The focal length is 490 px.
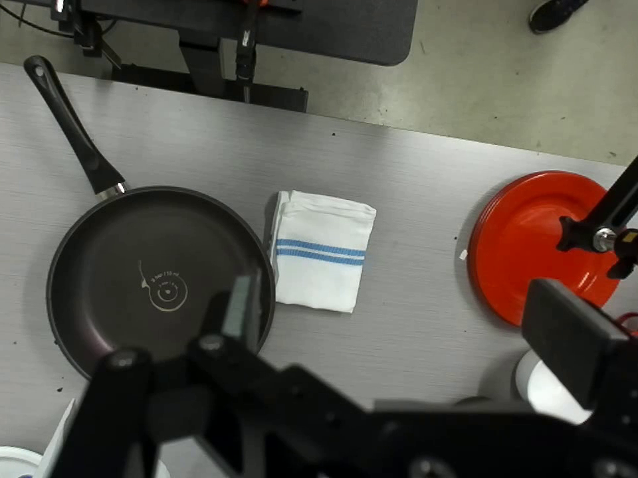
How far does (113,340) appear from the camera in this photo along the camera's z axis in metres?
0.682

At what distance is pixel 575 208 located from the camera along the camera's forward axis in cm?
77.3

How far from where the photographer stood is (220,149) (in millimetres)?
705

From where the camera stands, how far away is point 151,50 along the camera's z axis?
4.871 ft

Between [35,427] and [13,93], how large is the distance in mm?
480

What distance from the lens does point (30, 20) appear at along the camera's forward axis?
4.643 ft

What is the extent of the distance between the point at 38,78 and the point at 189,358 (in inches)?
24.01

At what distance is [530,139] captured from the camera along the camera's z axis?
5.521ft

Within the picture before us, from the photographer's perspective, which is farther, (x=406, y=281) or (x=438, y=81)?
(x=438, y=81)

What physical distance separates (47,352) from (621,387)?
76.1cm

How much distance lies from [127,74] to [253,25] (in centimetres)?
86.5

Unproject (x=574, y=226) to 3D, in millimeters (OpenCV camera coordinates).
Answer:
(223, -11, 437)

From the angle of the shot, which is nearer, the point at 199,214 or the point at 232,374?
the point at 232,374

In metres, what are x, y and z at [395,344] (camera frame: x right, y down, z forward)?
(0.120, 0.166, 0.771)

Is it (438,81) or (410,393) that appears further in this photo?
(438,81)

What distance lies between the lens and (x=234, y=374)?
0.342 feet

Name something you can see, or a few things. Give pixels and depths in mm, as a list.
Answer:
- folded white cloth towel (321, 251): 716 mm
- round black frying pan (141, 266): 683 mm

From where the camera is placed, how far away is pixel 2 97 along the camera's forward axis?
65.9 cm
